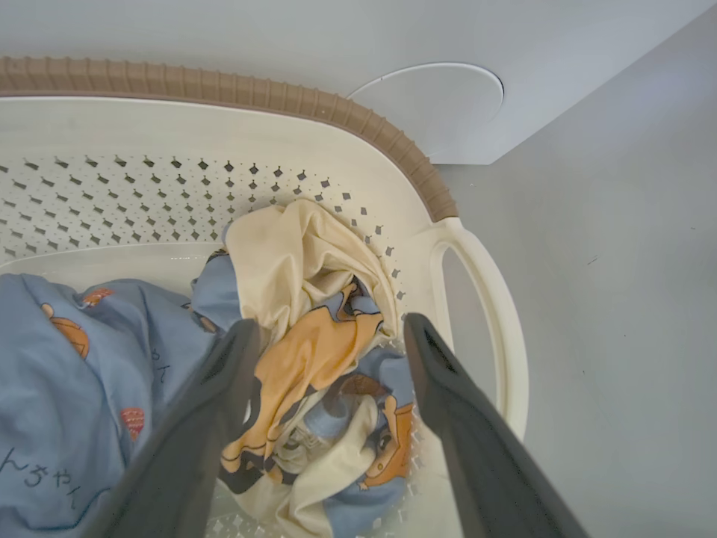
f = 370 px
| depth reading for the round filter cover at pixel (434,104) | 22.0 cm. |
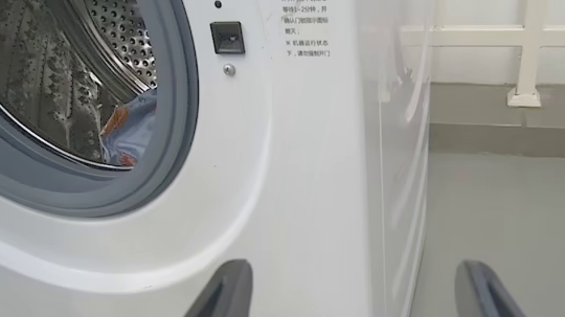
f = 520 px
| depth reading for the spot at pixel (271,5) | 31.3 cm. |
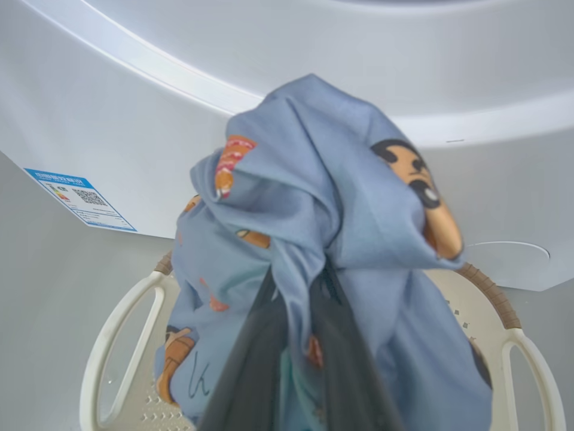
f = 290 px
| depth reading for the bunched garment at pixel (314,198) | 8.2 cm. |
